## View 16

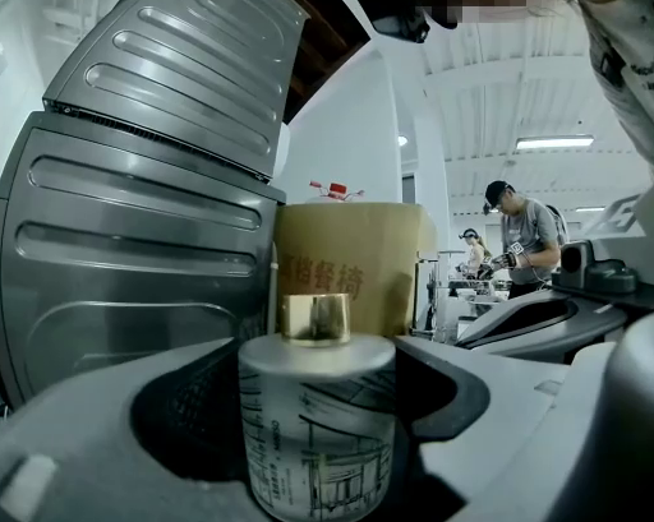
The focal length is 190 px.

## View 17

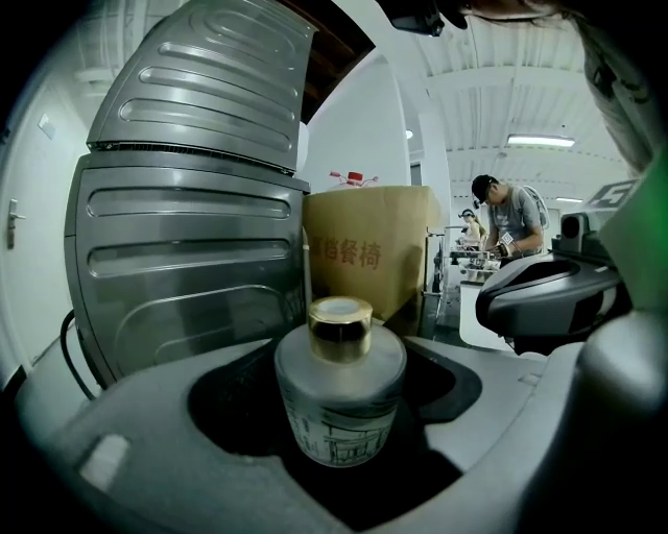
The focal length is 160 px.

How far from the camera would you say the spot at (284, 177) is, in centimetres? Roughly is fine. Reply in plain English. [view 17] The z-distance from the camera to the spot at (284, 177) is 33 cm.
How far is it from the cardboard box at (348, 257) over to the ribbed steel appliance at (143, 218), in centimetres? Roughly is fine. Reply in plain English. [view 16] Between the cardboard box at (348, 257) and the ribbed steel appliance at (143, 218), the distance is 46 cm.
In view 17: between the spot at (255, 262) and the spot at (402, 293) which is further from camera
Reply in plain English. From the camera's viewpoint, the farther of the spot at (255, 262) and the spot at (402, 293) is the spot at (402, 293).
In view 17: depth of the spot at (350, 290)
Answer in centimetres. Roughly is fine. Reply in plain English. Relative to the camera, the spot at (350, 290) sits at a depth of 57 cm.
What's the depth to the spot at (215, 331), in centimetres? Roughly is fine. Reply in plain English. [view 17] The estimated depth of the spot at (215, 331) from the camera is 25 cm.
